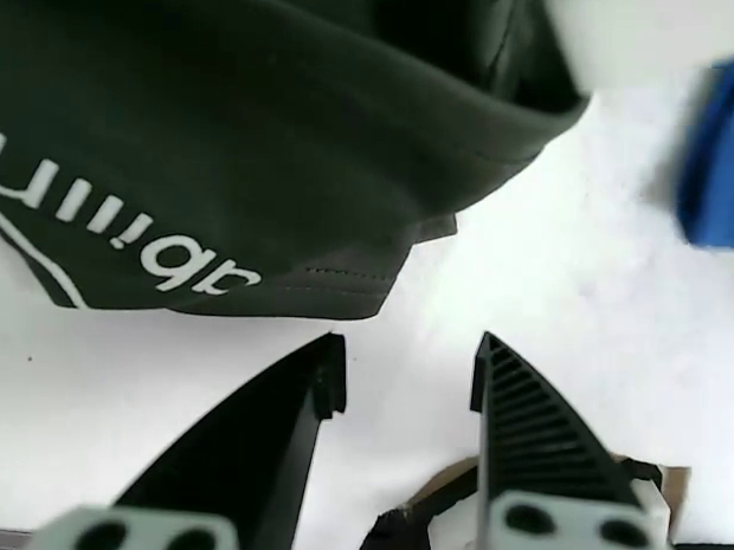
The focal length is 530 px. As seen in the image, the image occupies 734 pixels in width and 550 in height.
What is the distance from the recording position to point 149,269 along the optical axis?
0.368ft

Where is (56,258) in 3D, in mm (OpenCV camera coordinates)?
(-63, -3, 110)

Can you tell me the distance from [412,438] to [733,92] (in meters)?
0.149

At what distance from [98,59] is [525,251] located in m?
0.123

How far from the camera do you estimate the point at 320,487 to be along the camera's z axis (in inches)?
8.39

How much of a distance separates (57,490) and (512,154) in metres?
0.206

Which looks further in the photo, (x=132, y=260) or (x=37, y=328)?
(x=37, y=328)

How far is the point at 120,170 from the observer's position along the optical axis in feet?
0.308

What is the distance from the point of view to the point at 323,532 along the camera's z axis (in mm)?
229

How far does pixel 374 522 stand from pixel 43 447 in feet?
0.431

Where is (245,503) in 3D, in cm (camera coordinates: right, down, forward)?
(-1.8, 3.5, 8.2)

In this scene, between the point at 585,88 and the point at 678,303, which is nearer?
the point at 585,88

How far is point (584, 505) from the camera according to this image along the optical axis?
78mm

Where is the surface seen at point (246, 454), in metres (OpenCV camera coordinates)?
(-0.021, 0.031, 0.092)

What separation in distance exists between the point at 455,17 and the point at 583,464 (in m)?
0.076

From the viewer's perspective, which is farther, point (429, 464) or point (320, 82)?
point (429, 464)

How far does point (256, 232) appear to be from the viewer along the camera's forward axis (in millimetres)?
110

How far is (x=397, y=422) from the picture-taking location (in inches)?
7.79

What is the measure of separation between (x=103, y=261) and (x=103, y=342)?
7.0 centimetres

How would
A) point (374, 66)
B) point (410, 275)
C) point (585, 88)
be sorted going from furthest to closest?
point (410, 275) > point (585, 88) > point (374, 66)

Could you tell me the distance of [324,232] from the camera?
114mm

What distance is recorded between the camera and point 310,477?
0.209 metres

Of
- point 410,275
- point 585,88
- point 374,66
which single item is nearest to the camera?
point 374,66
